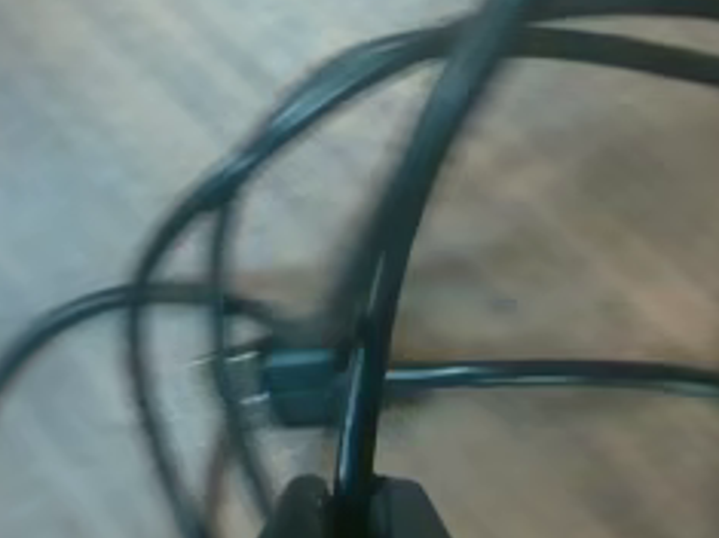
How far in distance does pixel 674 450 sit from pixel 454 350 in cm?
3.2

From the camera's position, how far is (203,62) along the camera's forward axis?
16.1cm

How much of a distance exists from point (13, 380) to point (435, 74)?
10.0cm

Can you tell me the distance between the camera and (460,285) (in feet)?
0.465

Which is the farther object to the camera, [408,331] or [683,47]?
[408,331]

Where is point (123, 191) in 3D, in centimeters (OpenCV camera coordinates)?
(-4.0, -1.4, 17.0)

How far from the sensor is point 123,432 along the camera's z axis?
0.174 meters

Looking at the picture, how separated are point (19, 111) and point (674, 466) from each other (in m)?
0.127

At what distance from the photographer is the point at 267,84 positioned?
0.155 metres

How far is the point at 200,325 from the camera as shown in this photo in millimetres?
164

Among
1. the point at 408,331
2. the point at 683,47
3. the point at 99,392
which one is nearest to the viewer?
the point at 683,47

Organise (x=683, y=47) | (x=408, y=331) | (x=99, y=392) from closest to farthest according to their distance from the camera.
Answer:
(x=683, y=47) < (x=408, y=331) < (x=99, y=392)

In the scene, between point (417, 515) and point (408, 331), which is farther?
point (408, 331)

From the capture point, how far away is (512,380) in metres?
0.138

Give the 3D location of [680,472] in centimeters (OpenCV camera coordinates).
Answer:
(4.1, 2.6, 13.0)

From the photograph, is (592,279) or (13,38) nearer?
(592,279)

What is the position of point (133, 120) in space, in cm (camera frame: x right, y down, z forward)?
(-3.9, -2.5, 16.8)

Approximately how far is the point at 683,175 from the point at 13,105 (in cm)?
12.0

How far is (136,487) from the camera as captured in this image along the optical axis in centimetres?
17.3

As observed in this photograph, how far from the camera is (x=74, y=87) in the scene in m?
0.174

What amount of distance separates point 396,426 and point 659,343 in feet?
0.133

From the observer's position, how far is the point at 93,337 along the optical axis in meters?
0.176

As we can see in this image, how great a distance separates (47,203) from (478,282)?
0.275ft
